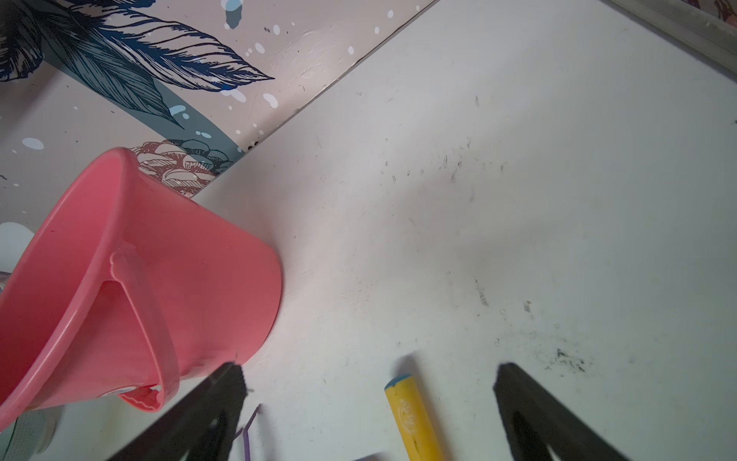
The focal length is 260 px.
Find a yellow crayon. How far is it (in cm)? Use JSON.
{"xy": [403, 394], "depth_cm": 19.9}
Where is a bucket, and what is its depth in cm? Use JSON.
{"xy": [142, 295], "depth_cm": 16.9}
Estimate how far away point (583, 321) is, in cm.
18.2
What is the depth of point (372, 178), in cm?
31.9
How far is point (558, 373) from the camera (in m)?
0.179
